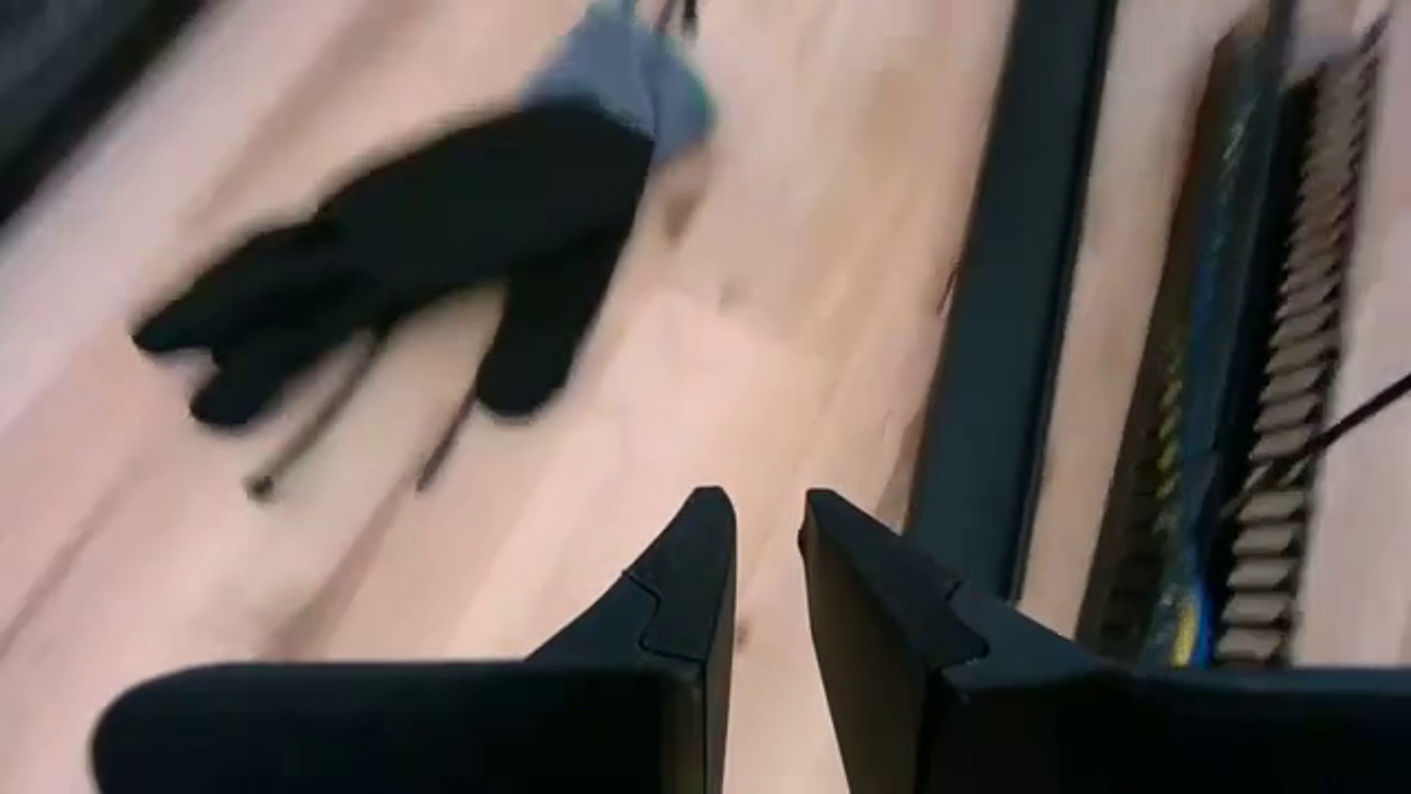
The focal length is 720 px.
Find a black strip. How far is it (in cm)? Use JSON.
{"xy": [993, 389], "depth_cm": 30.7}
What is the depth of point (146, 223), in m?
0.278
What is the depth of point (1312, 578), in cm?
30.8
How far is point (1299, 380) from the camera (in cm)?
29.4
